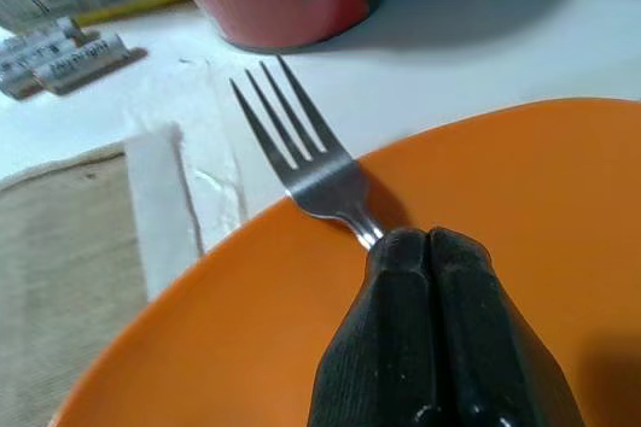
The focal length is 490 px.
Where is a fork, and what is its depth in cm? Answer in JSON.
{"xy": [324, 180], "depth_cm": 17.3}
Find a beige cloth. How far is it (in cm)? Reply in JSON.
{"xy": [69, 285], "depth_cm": 18.1}
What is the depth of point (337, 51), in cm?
23.6
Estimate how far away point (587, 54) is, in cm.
20.7
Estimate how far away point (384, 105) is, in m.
0.21
